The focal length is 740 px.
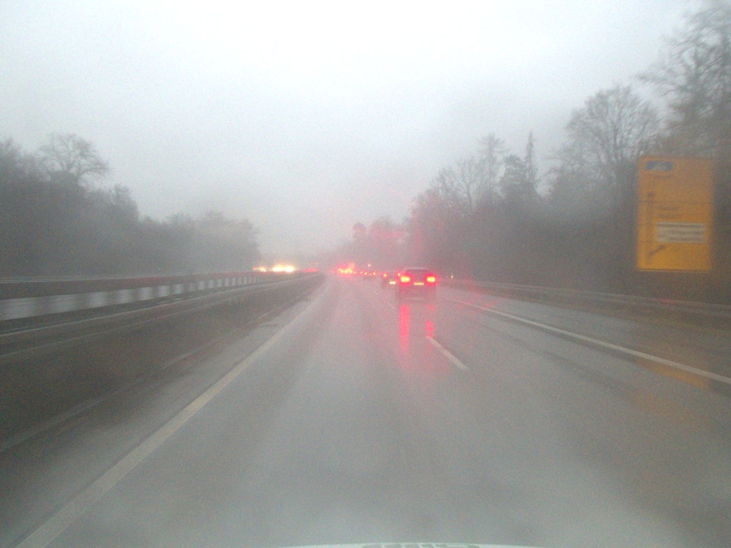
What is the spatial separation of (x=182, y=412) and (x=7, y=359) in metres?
1.85

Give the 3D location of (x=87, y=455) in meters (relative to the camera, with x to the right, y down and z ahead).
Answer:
(-2.26, 1.40, 6.08)

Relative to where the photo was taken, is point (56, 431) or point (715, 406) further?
point (715, 406)

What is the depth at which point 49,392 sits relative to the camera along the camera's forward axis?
729cm

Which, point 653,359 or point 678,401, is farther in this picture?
point 653,359

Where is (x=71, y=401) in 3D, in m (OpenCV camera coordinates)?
(-2.91, 1.20, 7.42)

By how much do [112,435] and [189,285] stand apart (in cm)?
1078

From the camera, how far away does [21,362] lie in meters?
8.20

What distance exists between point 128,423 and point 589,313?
2227 cm

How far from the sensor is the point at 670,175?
86.9 ft

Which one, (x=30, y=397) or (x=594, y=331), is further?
(x=594, y=331)

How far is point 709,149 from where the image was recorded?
86.3ft

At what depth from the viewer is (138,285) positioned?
1320 cm

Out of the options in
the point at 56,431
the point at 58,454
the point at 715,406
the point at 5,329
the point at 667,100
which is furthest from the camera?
the point at 715,406

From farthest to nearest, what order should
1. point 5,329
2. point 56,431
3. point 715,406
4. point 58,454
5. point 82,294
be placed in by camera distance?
point 715,406 > point 82,294 > point 5,329 > point 56,431 > point 58,454

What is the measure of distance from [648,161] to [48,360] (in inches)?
913

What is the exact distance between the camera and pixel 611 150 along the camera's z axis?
87.7 ft

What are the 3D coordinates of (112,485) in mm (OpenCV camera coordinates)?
(-1813, 1450, 5362)

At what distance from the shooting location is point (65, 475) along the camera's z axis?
5.62 m

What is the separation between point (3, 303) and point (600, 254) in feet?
74.4

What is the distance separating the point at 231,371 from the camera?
10.8 metres

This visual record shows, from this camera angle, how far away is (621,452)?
6.22 m

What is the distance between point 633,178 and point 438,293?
1147cm
